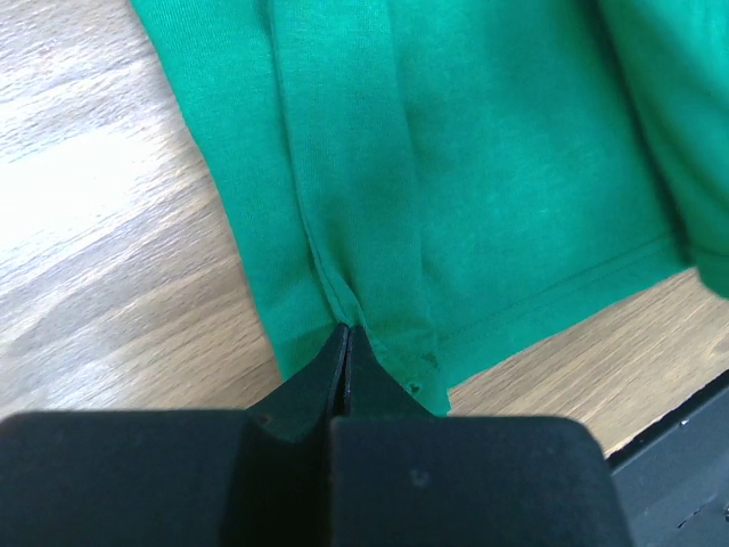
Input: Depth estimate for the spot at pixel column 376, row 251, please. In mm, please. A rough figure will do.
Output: That's 144mm.
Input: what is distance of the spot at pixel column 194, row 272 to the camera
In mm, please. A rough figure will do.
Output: Approximately 134mm.
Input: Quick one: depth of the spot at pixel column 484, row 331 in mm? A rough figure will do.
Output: About 171mm.
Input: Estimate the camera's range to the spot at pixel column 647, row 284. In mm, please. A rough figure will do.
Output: I'd say 190mm.
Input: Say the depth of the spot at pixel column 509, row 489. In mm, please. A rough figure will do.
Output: 30mm, roughly.
